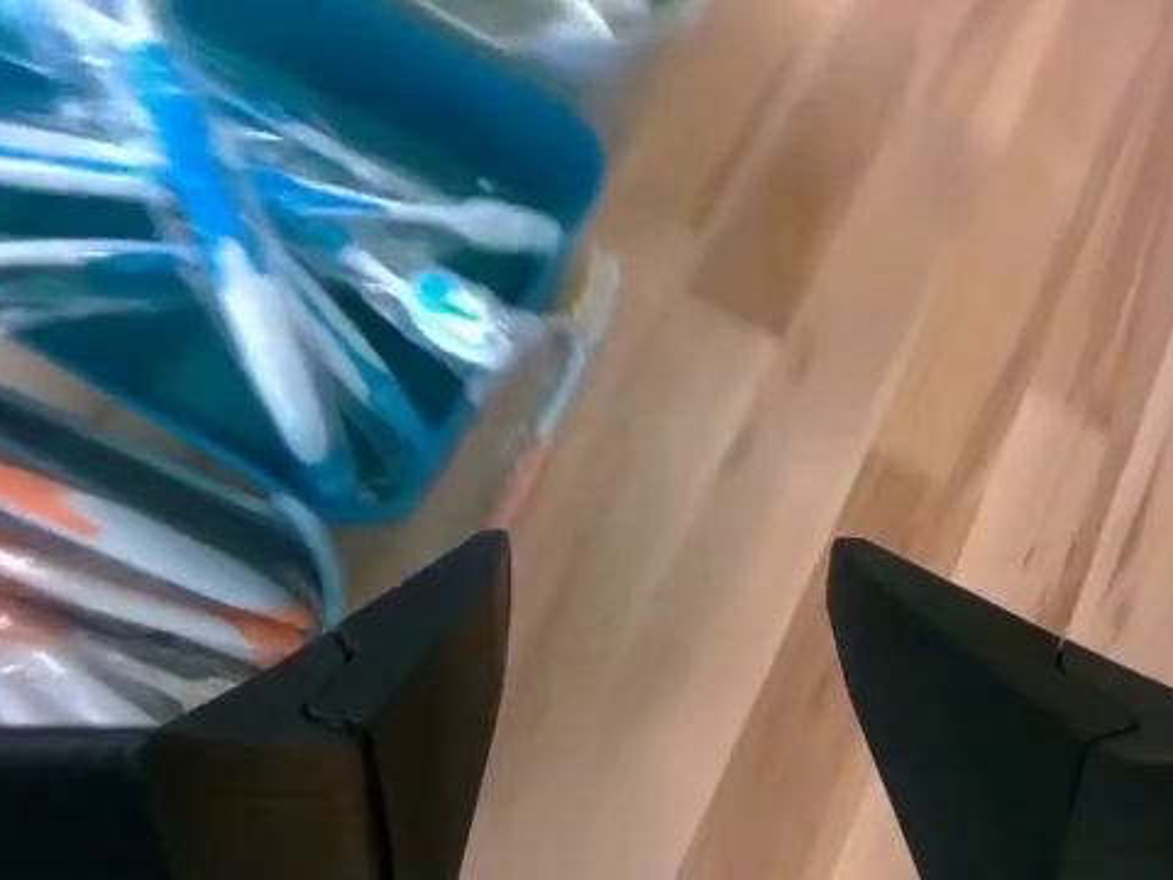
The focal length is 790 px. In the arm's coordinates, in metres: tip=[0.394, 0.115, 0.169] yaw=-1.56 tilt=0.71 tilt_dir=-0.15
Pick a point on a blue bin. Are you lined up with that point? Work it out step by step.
Blue bin: at (404, 81)
Going straight down, the gripper lands at: (572, 671)
Gap right in the picture ~ -0.058 m
Gap up in the picture ~ 0.159 m
Picture right, in the arm's axes = (cos(yaw), sin(yaw)) = (cos(-1.56), sin(-1.56)) = (0.011, -1.000)
Picture up, in the arm's axes = (-sin(yaw), cos(yaw)) = (1.000, 0.011)
Move = gap right * picture right + gap up * picture up = -0.058 * (0.011, -1.000) + 0.159 * (1.000, 0.011) = (0.158, 0.060) m
New position = tip + move = (0.394, 0.115) + (0.158, 0.060) = (0.552, 0.175) m
Distance to move = sqrt(0.158**2 + 0.060**2) = 0.169 m
Lined up (within 0.02 m)? 0.169 >= 0.02, so no
